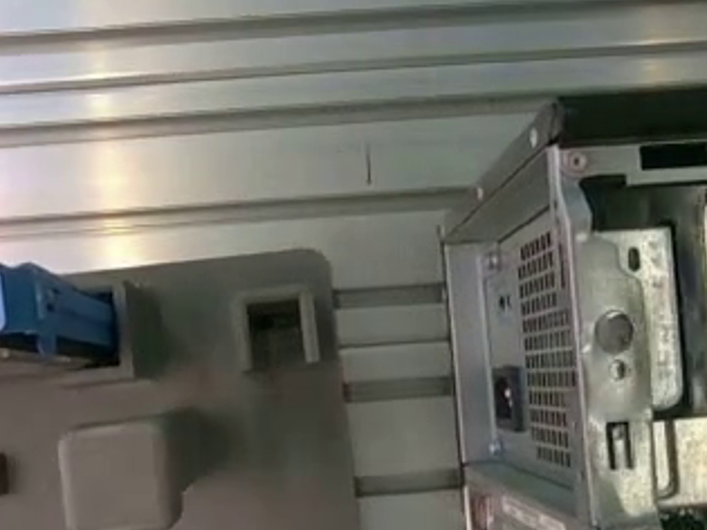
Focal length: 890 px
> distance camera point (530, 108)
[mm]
395 millimetres
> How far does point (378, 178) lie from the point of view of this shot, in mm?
387 millimetres
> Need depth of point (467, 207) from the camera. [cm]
32.0 centimetres
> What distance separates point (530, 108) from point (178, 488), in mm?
240 millimetres
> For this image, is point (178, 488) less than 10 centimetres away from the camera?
No
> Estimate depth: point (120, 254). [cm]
37.5 centimetres
